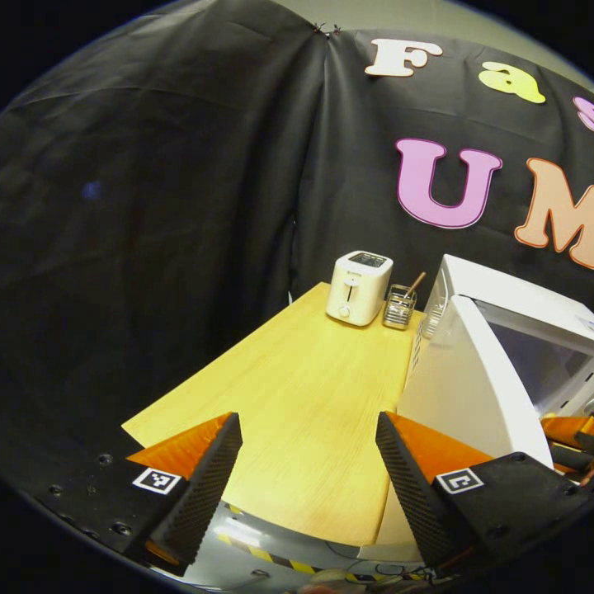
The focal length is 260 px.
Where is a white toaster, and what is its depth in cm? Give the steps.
Location: (360, 288)
Edge pixels: (331, 281), (384, 294)
Apparent size = sqrt((384 - 331)^2 + (294 - 281)^2) = 55 px
Real size ≈ 13.5 cm
Distance from the camera = focal length * real size / apparent size = 260 * 13.5 / 55 = 63.8 cm
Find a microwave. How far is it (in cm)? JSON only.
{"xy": [525, 309], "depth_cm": 27.2}
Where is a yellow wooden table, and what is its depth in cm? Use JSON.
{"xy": [294, 388], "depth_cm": 41.5}
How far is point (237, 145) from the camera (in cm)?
52.1
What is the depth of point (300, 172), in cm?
76.5
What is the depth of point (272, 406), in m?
0.371
